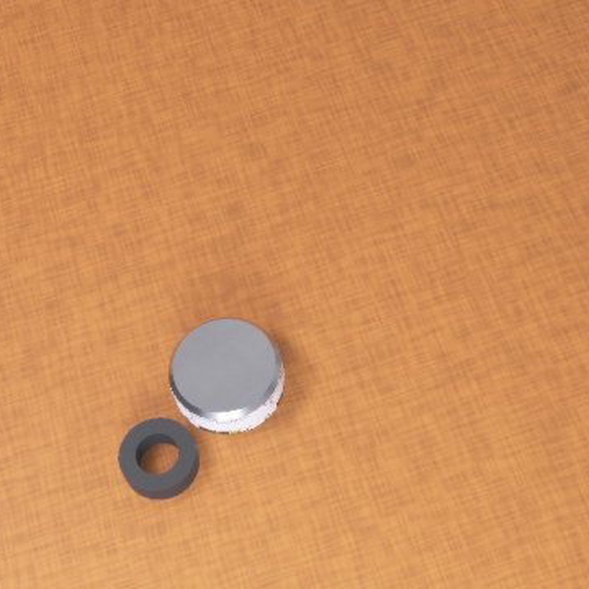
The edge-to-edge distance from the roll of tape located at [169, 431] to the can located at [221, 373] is 0.8 centimetres.
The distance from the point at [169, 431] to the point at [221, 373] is 5.7 centimetres.
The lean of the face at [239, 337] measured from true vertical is 90 deg.
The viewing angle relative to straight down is 29 deg.
